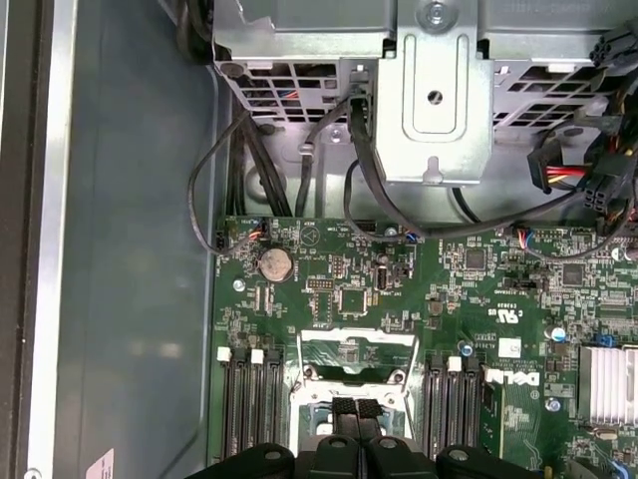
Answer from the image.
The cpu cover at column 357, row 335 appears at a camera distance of 24.6 centimeters.
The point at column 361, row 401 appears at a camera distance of 14.7 centimeters.
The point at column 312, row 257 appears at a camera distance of 24.9 centimeters.
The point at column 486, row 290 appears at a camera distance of 24.0 centimeters.
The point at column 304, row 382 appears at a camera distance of 24.0 centimeters.
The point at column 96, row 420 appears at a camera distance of 13.8 centimeters.
